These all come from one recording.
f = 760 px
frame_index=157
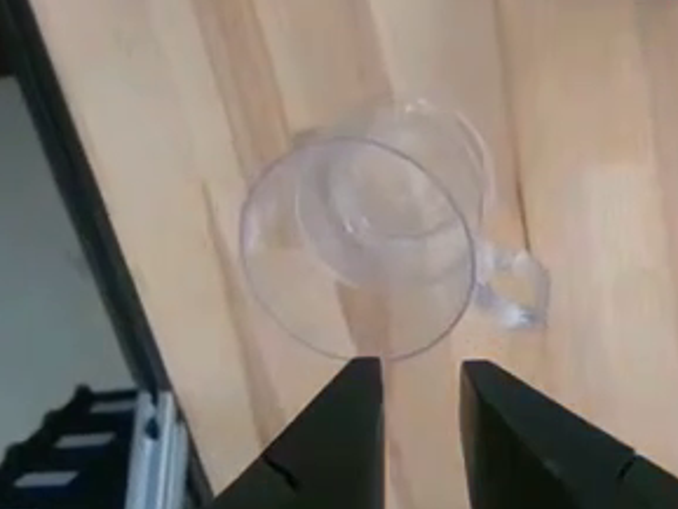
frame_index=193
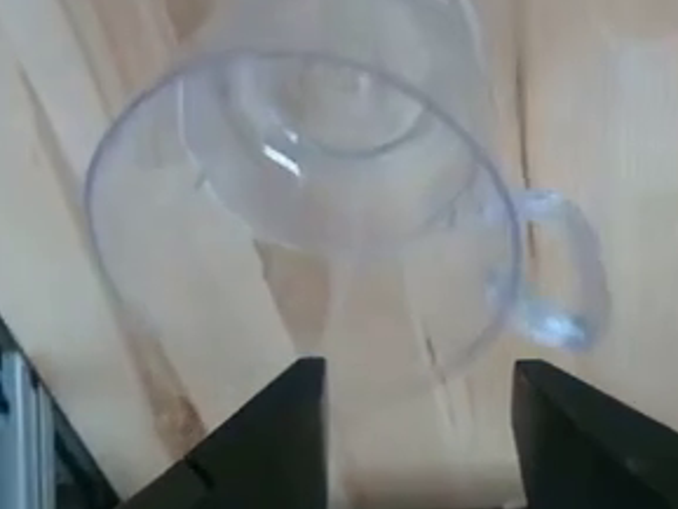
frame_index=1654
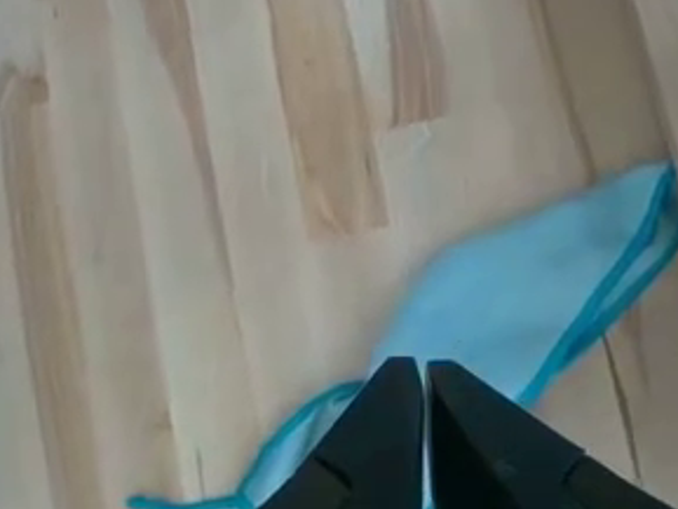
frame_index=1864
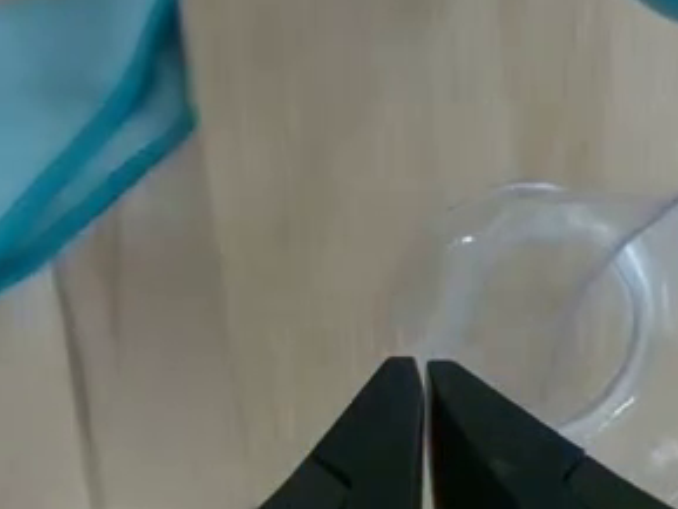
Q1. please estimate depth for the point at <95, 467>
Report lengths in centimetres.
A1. 21.8

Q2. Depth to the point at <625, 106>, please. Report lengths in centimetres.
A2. 18.4

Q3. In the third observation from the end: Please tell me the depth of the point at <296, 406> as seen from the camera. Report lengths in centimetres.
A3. 8.8

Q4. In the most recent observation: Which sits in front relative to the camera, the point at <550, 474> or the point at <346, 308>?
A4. point at <550, 474>

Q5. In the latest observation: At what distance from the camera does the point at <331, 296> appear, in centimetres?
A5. 17.8

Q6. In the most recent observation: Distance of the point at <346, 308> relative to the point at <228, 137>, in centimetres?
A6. 4.7

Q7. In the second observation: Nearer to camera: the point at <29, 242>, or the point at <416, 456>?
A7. point at <29, 242>

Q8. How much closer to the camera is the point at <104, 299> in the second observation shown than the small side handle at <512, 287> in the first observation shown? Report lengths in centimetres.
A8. 4.8

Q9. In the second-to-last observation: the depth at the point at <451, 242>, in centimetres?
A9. 37.8

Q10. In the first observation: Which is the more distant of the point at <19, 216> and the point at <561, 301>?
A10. point at <19, 216>

